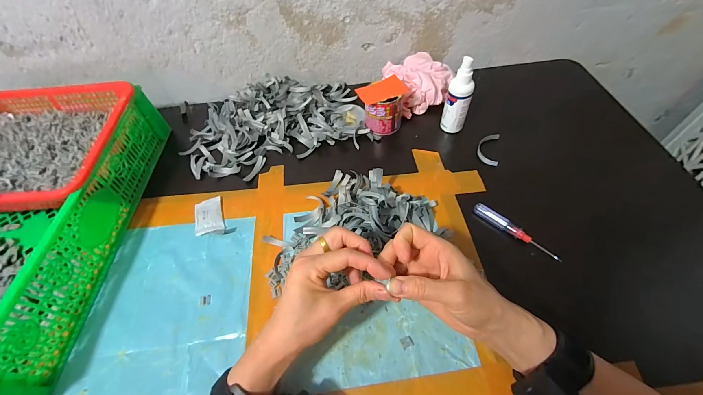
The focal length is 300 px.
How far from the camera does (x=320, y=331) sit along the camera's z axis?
26.9 centimetres

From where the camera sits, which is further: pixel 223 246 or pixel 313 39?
pixel 313 39

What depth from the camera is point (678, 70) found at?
689 millimetres

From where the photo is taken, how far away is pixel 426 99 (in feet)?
1.82

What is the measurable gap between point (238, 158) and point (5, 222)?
361 millimetres

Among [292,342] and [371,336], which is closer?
[292,342]

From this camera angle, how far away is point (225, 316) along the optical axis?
1.226ft

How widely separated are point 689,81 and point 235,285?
109.1 cm

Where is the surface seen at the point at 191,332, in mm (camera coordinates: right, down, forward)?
(-194, 164, 364)

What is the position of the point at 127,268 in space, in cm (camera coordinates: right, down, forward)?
(-31.4, 9.9, 42.1)

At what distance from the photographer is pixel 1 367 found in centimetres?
29.9

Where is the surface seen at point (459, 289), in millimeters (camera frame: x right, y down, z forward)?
(95, 81, 262)

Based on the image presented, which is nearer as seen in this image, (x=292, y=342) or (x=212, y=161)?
(x=292, y=342)

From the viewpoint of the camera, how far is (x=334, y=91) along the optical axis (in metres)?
0.62

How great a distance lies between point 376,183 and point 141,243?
1.173ft

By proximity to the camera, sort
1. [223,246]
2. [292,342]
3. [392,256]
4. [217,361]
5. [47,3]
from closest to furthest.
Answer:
[292,342], [392,256], [217,361], [223,246], [47,3]

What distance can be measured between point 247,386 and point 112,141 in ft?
1.36

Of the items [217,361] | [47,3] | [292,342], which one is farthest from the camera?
[47,3]

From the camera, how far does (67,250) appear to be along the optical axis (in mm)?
371

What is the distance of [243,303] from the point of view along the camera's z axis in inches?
14.97

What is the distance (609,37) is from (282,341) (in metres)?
0.83

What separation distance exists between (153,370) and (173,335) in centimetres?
3.8

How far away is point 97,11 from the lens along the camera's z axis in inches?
19.26
